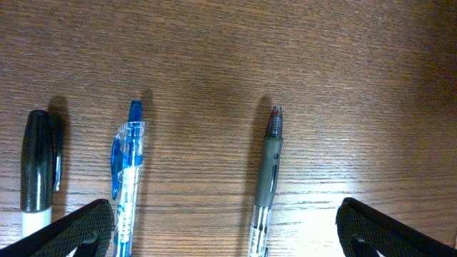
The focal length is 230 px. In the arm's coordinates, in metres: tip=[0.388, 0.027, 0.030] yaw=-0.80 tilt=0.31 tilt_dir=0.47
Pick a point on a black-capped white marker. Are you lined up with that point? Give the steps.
Black-capped white marker: at (35, 168)
Going straight down, the gripper lands at: (220, 176)
Error right in the picture ≈ -0.091 m
Error up in the picture ≈ 0.011 m
Picture right, in the arm's axes = (cos(yaw), sin(yaw)) = (cos(-0.80), sin(-0.80)) = (0.697, -0.717)
Picture up, in the arm's axes = (-sin(yaw), cos(yaw)) = (0.717, 0.697)
Move = error right × picture right + error up × picture up = -0.091 × (0.697, -0.717) + 0.011 × (0.717, 0.697) = (-0.056, 0.073) m
Goal = tip + move = (0.388, 0.027) + (-0.056, 0.073) = (0.332, 0.100) m
Distance to move = √((-0.056)² + 0.073²) = 0.092 m
Lined up (within 0.02 m)? 0.092 ≥ 0.02, so no
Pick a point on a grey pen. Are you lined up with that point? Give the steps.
Grey pen: at (269, 168)
Going straight down, the gripper lands at: (220, 176)
Error right in the picture ≈ 0.025 m
Error up in the picture ≈ 0.007 m
Picture right, in the arm's axes = (cos(yaw), sin(yaw)) = (cos(-0.80), sin(-0.80)) = (0.697, -0.717)
Picture up, in the arm's axes = (-sin(yaw), cos(yaw)) = (0.717, 0.697)
Move = error right × picture right + error up × picture up = 0.025 × (0.697, -0.717) + 0.007 × (0.717, 0.697) = (0.022, -0.013) m
Goal = tip + move = (0.388, 0.027) + (0.022, -0.013) = (0.410, 0.014) m
Distance to move = √(0.022² + (-0.013)²) = 0.026 m
Lined up (within 0.02 m)? 0.026 ≥ 0.02, so no
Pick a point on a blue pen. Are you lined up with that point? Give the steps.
Blue pen: at (126, 171)
Going straight down, the gripper lands at: (220, 176)
Error right in the picture ≈ -0.050 m
Error up in the picture ≈ 0.008 m
Picture right, in the arm's axes = (cos(yaw), sin(yaw)) = (cos(-0.80), sin(-0.80)) = (0.697, -0.717)
Picture up, in the arm's axes = (-sin(yaw), cos(yaw)) = (0.717, 0.697)
Move = error right × picture right + error up × picture up = -0.050 × (0.697, -0.717) + 0.008 × (0.717, 0.697) = (-0.029, 0.041) m
Goal = tip + move = (0.388, 0.027) + (-0.029, 0.041) = (0.359, 0.068) m
Distance to move = √((-0.029)² + 0.041²) = 0.050 m
Lined up (within 0.02 m)? 0.050 ≥ 0.02, so no
